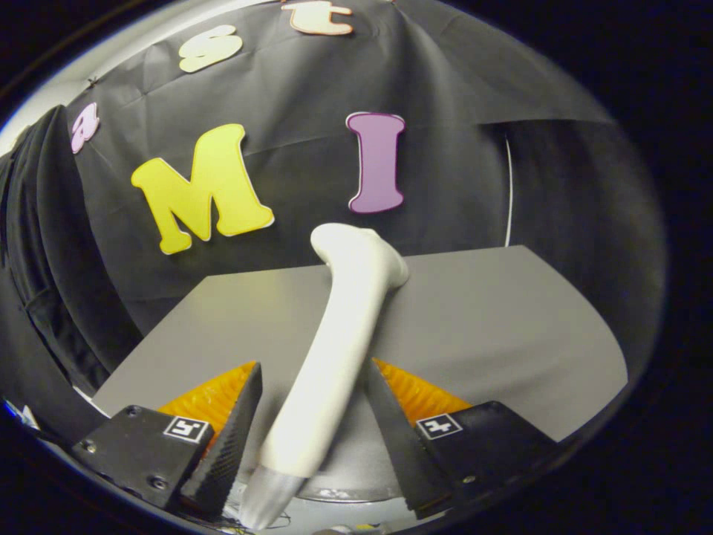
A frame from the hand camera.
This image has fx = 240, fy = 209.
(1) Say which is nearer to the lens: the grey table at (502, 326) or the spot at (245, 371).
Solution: I'd say the spot at (245, 371).
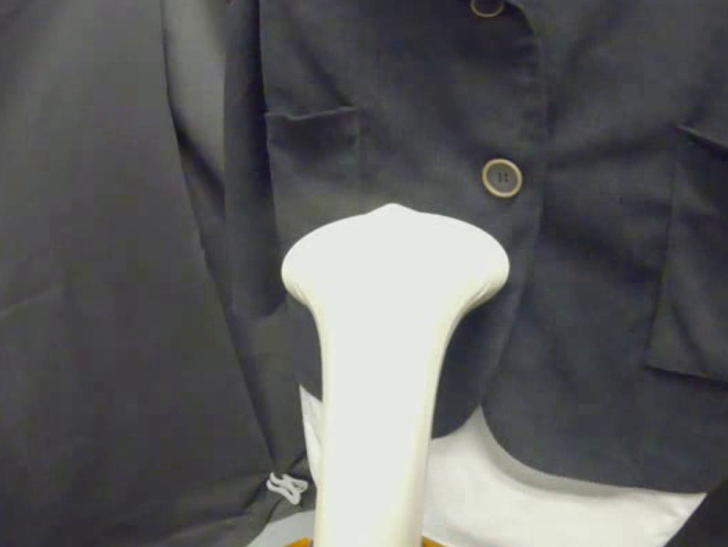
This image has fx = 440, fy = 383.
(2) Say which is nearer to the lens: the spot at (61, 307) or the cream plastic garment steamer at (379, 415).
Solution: I'd say the cream plastic garment steamer at (379, 415).
